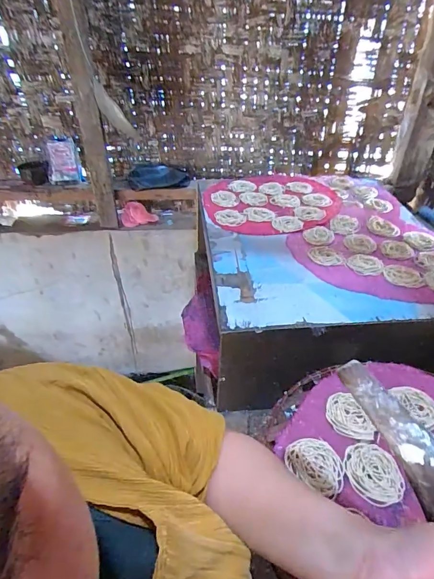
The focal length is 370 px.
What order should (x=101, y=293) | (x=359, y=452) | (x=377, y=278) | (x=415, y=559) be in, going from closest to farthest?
(x=415, y=559) < (x=359, y=452) < (x=377, y=278) < (x=101, y=293)

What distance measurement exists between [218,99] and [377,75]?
499mm

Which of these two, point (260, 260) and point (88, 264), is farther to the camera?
point (88, 264)

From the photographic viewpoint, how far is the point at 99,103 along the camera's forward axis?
0.989 meters

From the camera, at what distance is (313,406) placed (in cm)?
54.2

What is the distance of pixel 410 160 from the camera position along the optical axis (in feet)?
4.104

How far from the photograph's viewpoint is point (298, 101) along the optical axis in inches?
48.26

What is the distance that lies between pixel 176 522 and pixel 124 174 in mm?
1220

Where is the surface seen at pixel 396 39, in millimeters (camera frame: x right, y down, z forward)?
(533, -742, 1108)

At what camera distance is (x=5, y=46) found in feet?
3.274

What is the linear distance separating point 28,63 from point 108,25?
0.248 metres

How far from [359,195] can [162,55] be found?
2.332 feet

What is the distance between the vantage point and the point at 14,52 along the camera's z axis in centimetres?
101.7

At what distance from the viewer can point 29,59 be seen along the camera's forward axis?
1049 mm

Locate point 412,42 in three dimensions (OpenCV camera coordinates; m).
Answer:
(0.576, -0.728, 1.104)

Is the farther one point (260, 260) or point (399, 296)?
point (260, 260)

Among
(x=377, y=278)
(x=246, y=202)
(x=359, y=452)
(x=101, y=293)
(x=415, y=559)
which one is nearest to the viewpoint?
(x=415, y=559)

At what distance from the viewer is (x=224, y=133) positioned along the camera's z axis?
49.84 inches

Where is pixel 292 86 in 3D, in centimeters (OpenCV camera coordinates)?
(24.1, -64.5, 118.9)

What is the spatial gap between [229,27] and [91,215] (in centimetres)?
73.3

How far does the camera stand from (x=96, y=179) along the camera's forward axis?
1.169 meters

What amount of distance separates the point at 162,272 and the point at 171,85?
0.616 m
